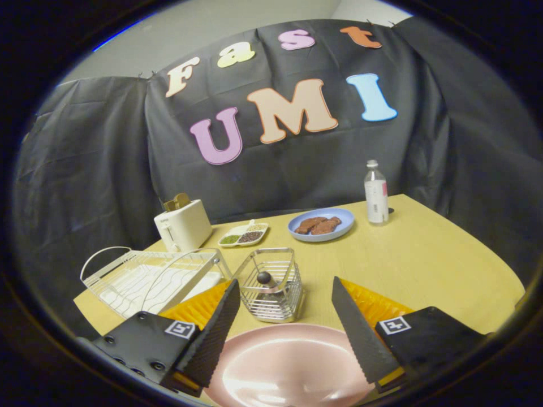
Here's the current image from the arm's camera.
distance from camera to the point at [202, 211] - 29 inches.
depth reading for the point at [409, 317] - 2 inches.
the point at [442, 208] range from camera - 24 inches.
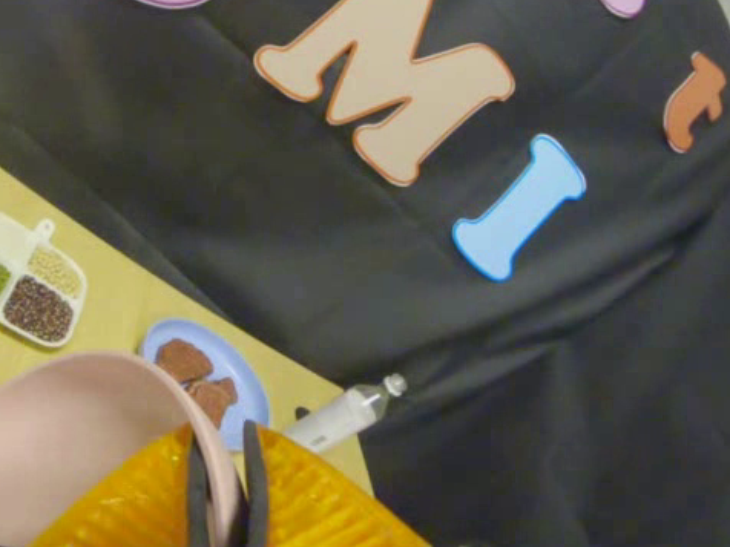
distance from camera to the point at [131, 271] - 25 inches.
depth reading for the point at [568, 393] - 42 inches.
the point at [468, 180] range from camera - 35 inches.
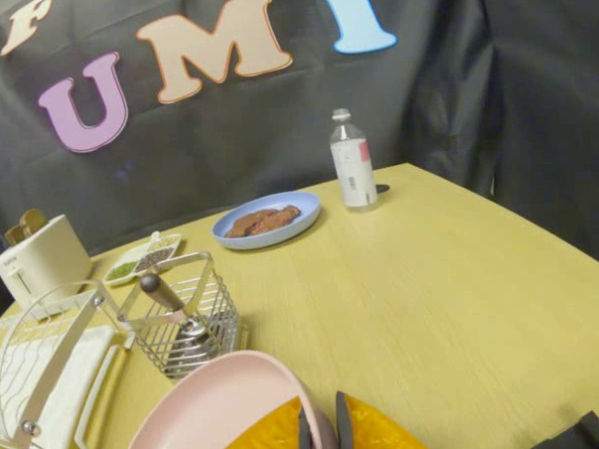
distance from camera to the point at [435, 410] - 7 inches.
depth reading for the point at [261, 256] - 19 inches.
the point at [303, 214] range from camera - 23 inches.
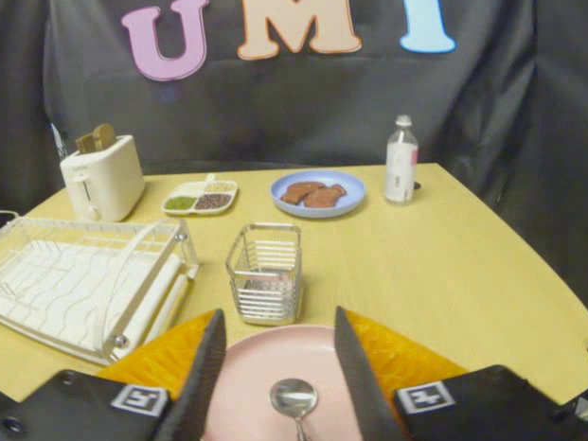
distance from camera to the point at [115, 15] - 27 inches.
depth reading for the point at [47, 302] - 14 inches.
the point at [136, 96] range from camera - 34 inches.
